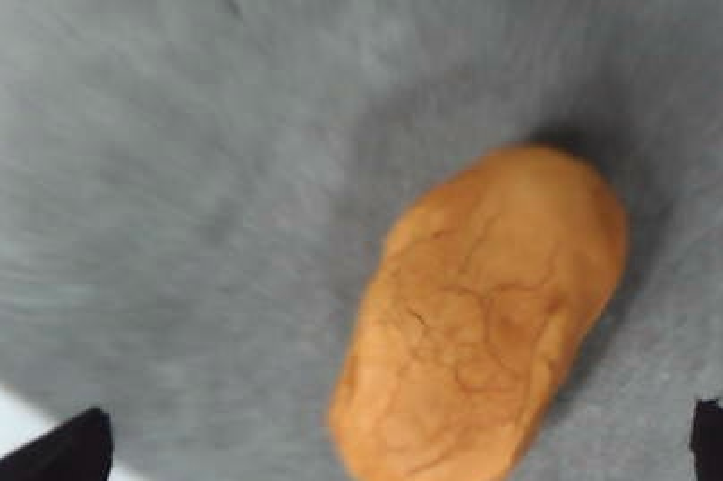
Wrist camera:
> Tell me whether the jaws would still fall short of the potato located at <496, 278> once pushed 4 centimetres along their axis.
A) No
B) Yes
B
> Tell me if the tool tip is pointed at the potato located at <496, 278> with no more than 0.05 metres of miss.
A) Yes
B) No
A
